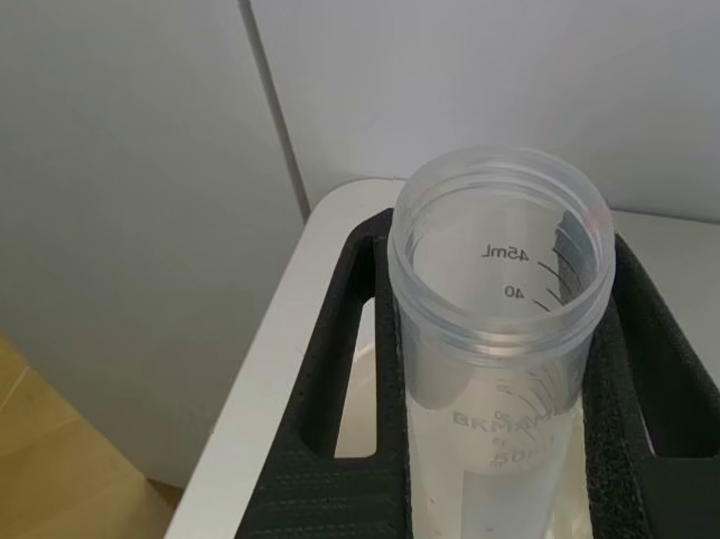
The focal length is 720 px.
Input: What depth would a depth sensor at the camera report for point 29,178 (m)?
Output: Approximately 0.511 metres
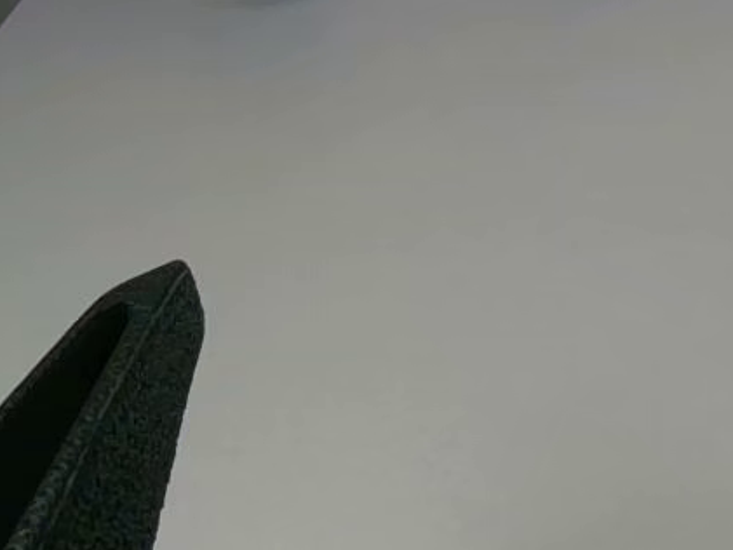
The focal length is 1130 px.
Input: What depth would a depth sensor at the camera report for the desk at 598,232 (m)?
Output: Approximately 0.340 metres
